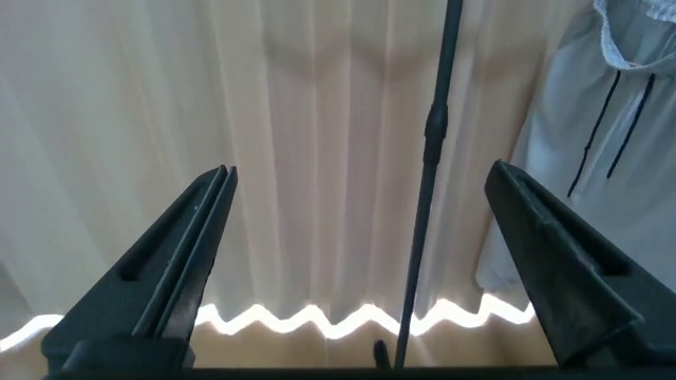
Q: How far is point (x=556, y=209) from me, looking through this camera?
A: 5.5 inches.
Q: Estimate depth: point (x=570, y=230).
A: I'd estimate 5.2 inches.
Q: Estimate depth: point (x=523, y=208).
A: 5.8 inches, roughly.
